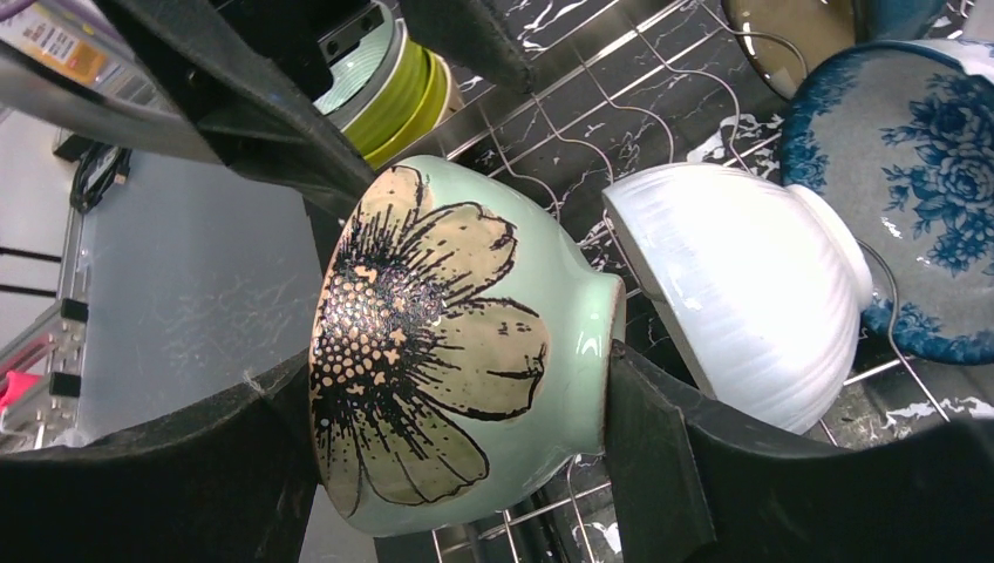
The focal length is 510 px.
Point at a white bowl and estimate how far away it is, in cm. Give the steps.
Position in the image: (743, 252)
Edges: (692, 165), (829, 405)
Apparent size = sqrt((829 - 692)^2 + (405 - 165)^2) = 276 px
Physical size: about 9.1 cm
Distance = focal length * physical size / apparent size = 510 * 9.1 / 276 = 16.8 cm
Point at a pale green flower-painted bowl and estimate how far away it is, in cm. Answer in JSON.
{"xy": [470, 317], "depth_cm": 11.6}
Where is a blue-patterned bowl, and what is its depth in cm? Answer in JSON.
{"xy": [889, 126], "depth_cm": 21.0}
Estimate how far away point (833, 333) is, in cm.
15.6
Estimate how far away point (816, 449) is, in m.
0.07
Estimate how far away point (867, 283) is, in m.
0.17
